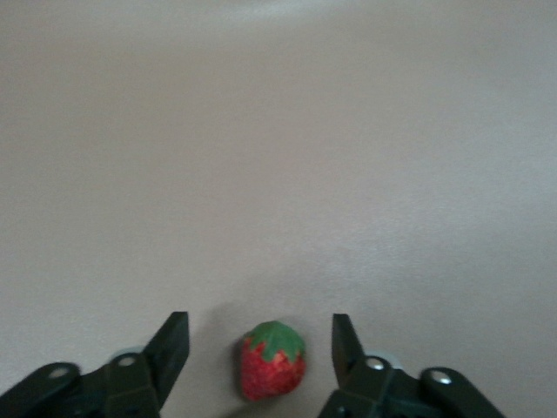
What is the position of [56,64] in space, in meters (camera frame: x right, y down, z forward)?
(-0.146, -0.096, 0.216)

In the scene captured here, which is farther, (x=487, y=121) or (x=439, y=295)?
(x=487, y=121)

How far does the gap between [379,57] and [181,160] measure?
0.563ft

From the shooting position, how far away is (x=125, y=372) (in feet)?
0.349

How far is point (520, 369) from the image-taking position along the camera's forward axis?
0.190 m

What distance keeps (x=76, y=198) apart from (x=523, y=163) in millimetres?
299

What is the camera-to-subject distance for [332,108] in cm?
23.6

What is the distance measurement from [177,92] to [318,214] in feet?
0.402

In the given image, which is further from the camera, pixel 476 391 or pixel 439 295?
pixel 439 295

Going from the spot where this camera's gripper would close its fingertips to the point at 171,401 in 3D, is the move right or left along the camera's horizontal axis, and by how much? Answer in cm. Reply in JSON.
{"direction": "left", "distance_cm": 4.2}

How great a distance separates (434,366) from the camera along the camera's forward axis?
18.5 centimetres

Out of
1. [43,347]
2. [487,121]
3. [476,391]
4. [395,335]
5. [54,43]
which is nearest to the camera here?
[476,391]

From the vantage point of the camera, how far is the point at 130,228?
187 millimetres

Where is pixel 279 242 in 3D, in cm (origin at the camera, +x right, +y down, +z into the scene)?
(-0.1, 1.7, 19.7)

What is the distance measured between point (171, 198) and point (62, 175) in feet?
0.207

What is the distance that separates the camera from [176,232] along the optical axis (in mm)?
190

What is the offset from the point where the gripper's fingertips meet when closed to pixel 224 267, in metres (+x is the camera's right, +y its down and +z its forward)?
(-0.021, -0.032, 0.023)

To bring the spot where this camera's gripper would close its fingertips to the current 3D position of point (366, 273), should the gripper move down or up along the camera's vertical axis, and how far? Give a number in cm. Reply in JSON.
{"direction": "up", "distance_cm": 2.7}

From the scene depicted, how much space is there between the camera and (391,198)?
0.218 metres

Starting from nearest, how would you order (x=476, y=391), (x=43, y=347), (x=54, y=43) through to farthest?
(x=476, y=391) < (x=43, y=347) < (x=54, y=43)

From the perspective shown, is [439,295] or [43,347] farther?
[439,295]

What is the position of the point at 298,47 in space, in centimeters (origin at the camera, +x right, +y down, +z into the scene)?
(1.3, -12.4, 25.1)

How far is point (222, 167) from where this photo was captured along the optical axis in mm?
208

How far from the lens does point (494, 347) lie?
0.193 m

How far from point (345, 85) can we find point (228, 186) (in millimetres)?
117

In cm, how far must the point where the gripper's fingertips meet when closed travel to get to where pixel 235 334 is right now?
1.8

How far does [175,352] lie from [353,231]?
4.73 inches
